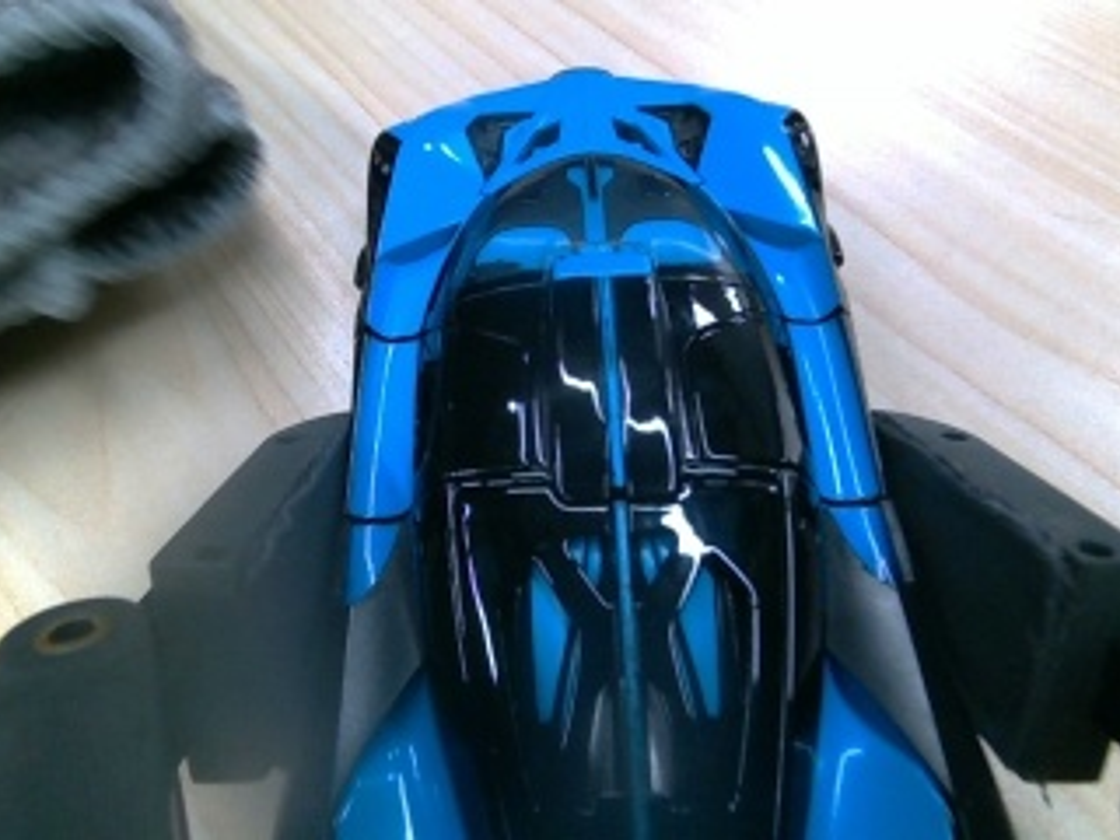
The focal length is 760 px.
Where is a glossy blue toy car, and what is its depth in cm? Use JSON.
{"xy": [614, 477], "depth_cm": 6.6}
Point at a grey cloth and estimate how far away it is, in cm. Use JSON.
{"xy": [33, 145], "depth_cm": 10.9}
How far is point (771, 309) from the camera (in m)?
0.083
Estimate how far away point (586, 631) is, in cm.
6.2
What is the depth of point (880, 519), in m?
0.073
